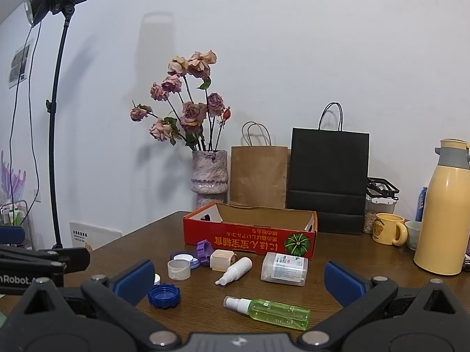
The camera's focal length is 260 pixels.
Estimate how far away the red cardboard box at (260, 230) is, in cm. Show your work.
Real span ≈ 32.8 cm
Endpoints: (183, 223), (315, 235)
Apparent span = √((315 - 183)² + (235 - 223)²) = 133 px
Depth = focal length × real span / apparent span = 260 × 32.8 / 133 = 64.1 cm
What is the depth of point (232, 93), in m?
0.934
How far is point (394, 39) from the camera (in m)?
0.724
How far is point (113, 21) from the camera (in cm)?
100.2
